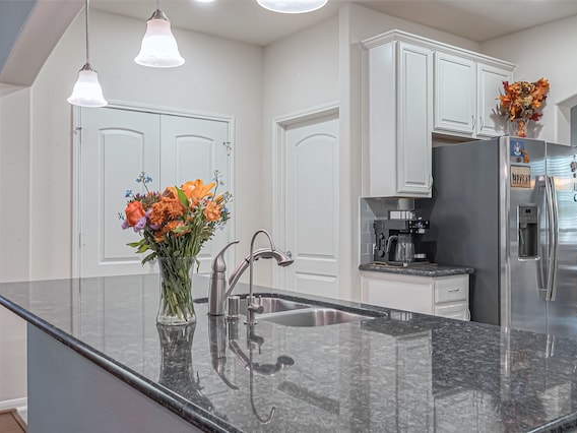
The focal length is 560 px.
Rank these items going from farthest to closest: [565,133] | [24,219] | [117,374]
[565,133], [24,219], [117,374]

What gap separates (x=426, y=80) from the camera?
12.8ft

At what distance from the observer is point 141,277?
2975 mm

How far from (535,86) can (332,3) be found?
5.62ft

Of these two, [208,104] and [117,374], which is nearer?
[117,374]

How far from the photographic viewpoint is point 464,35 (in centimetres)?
464

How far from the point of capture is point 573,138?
200 inches

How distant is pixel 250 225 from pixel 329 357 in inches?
141

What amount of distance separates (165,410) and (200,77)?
3.71m

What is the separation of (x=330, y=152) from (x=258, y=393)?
351cm

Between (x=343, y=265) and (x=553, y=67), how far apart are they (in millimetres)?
2261

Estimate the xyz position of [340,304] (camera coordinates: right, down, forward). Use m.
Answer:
(0.20, 0.34, 2.20)

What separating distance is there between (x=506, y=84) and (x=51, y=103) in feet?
11.1

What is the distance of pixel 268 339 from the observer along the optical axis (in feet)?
5.03

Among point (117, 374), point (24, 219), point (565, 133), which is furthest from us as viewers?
point (565, 133)

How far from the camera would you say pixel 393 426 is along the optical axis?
0.87 metres

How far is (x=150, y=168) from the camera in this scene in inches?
172

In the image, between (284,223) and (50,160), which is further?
(284,223)

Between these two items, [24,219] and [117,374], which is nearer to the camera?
[117,374]

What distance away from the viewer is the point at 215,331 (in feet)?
5.43

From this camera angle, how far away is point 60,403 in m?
2.10

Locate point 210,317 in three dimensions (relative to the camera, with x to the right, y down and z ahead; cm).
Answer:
(-26, 34, 189)

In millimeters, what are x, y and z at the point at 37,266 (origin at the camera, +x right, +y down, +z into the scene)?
(-1727, 345, 3882)
